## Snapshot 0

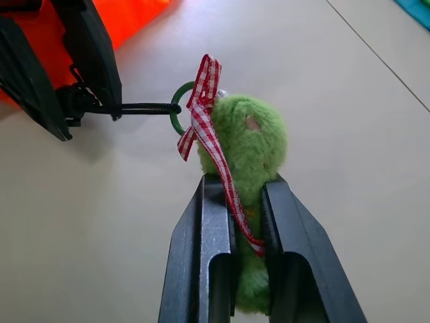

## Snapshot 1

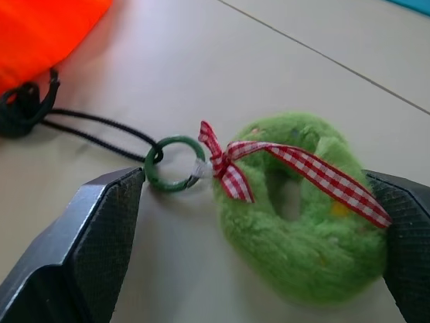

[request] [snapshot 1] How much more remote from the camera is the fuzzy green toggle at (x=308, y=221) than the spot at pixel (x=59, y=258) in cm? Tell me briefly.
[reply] 2.9 cm more distance.
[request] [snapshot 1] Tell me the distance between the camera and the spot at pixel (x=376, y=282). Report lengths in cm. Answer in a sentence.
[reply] I'd say 9.0 cm.
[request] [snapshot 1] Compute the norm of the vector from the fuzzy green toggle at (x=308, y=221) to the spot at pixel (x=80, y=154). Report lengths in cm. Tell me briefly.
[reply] 8.5 cm or so.
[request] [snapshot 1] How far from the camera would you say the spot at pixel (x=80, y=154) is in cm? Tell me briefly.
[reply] Somewhere near 11.7 cm.
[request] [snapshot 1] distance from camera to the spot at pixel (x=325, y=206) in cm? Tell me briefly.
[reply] Approximately 8.3 cm.
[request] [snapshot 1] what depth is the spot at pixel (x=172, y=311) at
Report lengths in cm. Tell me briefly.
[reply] About 8.5 cm.
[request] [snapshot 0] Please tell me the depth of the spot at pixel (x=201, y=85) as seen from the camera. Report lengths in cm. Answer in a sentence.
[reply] It's about 8.2 cm away.
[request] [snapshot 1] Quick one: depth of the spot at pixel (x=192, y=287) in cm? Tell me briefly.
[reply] About 8.9 cm from the camera.
